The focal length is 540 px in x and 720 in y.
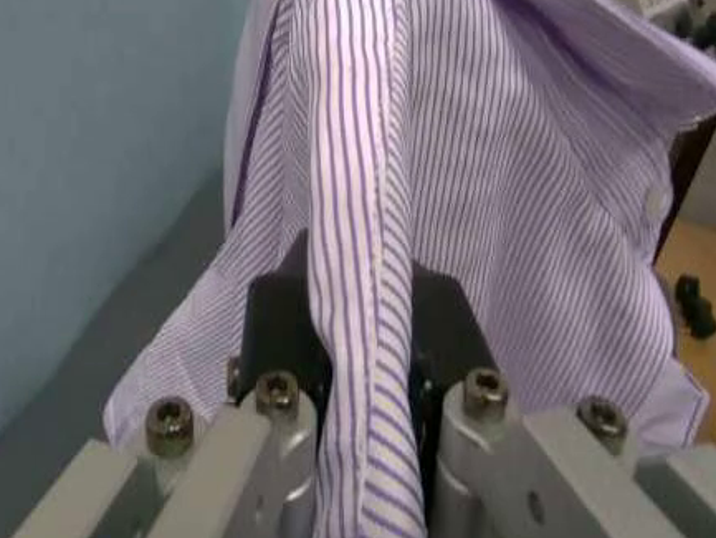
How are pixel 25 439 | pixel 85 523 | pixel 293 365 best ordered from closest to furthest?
pixel 85 523
pixel 293 365
pixel 25 439

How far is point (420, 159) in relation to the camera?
0.581 ft

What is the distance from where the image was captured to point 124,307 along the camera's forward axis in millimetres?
665

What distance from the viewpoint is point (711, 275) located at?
52.04 inches

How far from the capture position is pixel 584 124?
193 millimetres

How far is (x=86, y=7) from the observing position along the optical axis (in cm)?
52.7

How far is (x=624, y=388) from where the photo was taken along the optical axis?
7.74 inches

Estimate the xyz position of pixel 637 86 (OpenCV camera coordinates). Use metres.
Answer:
(0.091, -0.045, 0.189)

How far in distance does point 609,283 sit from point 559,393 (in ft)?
0.107

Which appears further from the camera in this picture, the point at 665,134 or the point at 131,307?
the point at 131,307

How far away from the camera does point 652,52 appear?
0.180 metres

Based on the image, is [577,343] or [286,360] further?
[577,343]

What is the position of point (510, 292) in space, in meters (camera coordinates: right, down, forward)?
(0.053, 0.006, 0.198)

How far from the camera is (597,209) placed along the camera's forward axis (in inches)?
7.59

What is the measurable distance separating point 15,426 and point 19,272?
5.39 inches

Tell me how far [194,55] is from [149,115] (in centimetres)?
10.3

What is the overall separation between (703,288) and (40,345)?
4.387 feet

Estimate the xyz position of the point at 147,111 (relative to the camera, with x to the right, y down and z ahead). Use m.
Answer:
(-0.266, -0.149, 0.654)

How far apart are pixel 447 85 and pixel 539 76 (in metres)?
0.034

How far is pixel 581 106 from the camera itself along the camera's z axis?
7.53 inches

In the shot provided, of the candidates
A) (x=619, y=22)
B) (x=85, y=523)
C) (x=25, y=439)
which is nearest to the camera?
(x=85, y=523)

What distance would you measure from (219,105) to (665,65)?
70.7 cm

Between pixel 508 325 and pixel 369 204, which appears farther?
pixel 508 325
